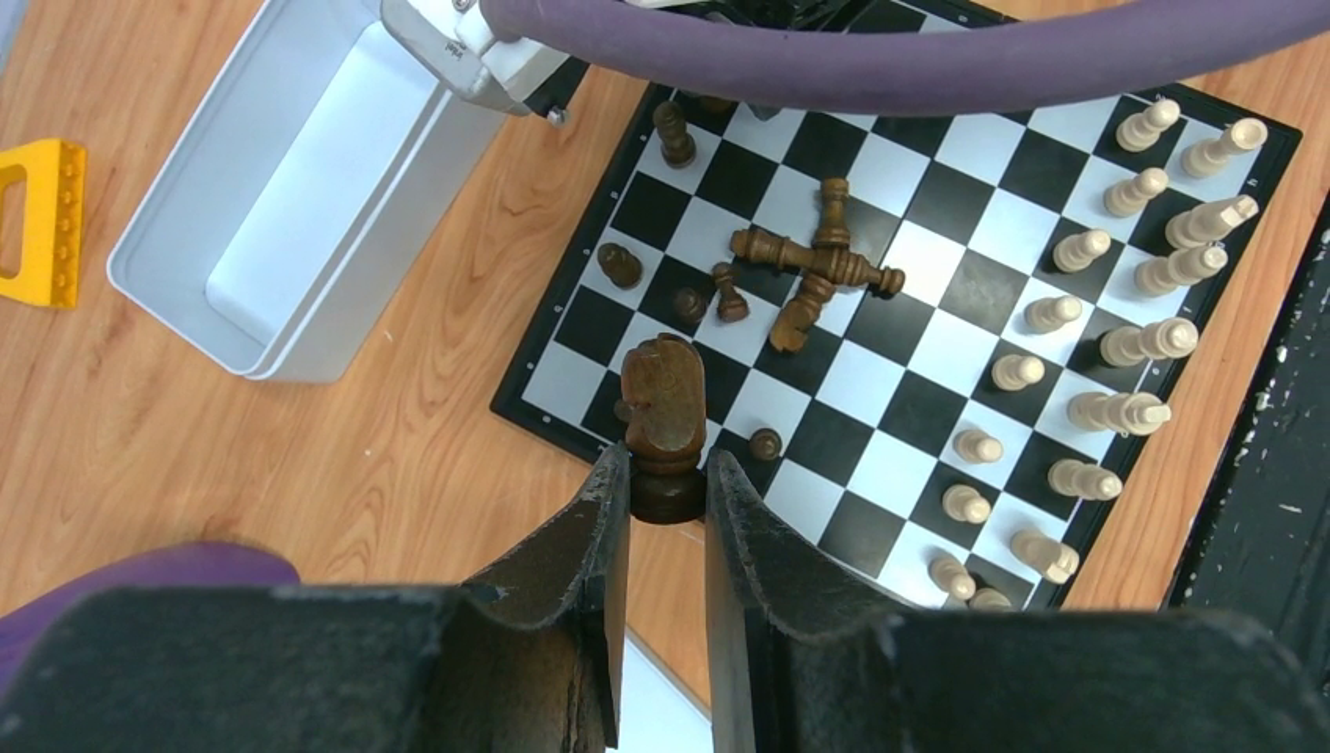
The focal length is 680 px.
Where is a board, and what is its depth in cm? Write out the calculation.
Position in the image: (976, 187)
Endpoints: (621, 141), (1138, 390)
Apparent size = sqrt((1138 - 621)^2 + (390 - 141)^2) = 574 px
Actual size: about 27.0 cm
Distance from the camera = focal length * actual size / apparent size = 680 * 27.0 / 574 = 32.0 cm
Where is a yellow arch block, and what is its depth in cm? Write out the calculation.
Position in the image: (47, 163)
Endpoints: (43, 140), (43, 305)
Apparent size = 305 - 140 = 165 px
Actual size: about 9.3 cm
Distance from the camera = focal length * actual size / apparent size = 680 * 9.3 / 165 = 38.3 cm
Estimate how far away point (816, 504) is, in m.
0.321
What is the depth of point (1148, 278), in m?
0.298
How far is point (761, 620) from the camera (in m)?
0.061
